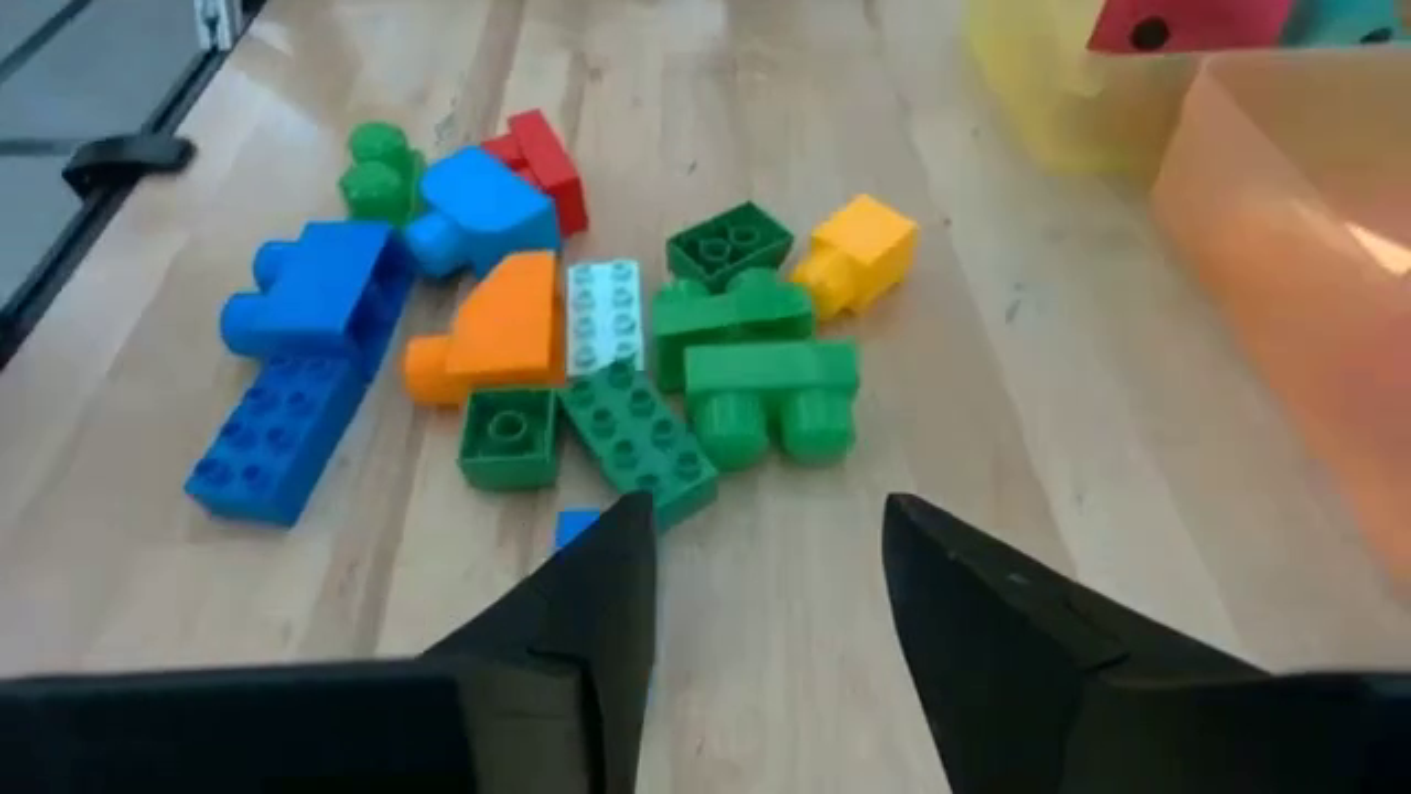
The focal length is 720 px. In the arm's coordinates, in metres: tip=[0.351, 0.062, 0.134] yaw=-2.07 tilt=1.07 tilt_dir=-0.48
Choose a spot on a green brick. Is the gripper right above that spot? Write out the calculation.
Green brick: at (640, 440)
Going straight down, the gripper lands at: (763, 755)
Gap right in the image ≈ -0.039 m
Gap up in the image ≈ 0.097 m
Image right, in the arm's axes = (cos(yaw), sin(yaw)) = (cos(-2.07), sin(-2.07)) = (-0.479, -0.878)
Image up, in the arm's axes = (-sin(yaw), cos(yaw)) = (0.878, -0.479)
Move = gap right × image right + gap up × image up = -0.039 × (-0.479, -0.878) + 0.097 × (0.878, -0.479) = (0.104, -0.012) m
New position = tip + move = (0.351, 0.062) + (0.104, -0.012) = (0.455, 0.050) m
Length of the move = √(0.104² + (-0.012)²) = 0.105 m
Lined up (within 0.02 m)? 0.105 ≥ 0.02, so no
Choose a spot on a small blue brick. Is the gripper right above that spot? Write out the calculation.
Small blue brick: at (256, 473)
Going straight down, the gripper lands at: (763, 755)
Gap right in the image ≈ -0.171 m
Gap up in the image ≈ 0.082 m
Image right, in the arm's axes = (cos(yaw), sin(yaw)) = (cos(-2.07), sin(-2.07)) = (-0.479, -0.878)
Image up, in the arm's axes = (-sin(yaw), cos(yaw)) = (0.878, -0.479)
Move = gap right × image right + gap up × image up = -0.171 × (-0.479, -0.878) + 0.082 × (0.878, -0.479) = (0.154, 0.111) m
New position = tip + move = (0.351, 0.062) + (0.154, 0.111) = (0.505, 0.173) m
Length of the move = √(0.154² + 0.111²) = 0.190 m
Lined up (within 0.02 m)? 0.190 ≥ 0.02, so no
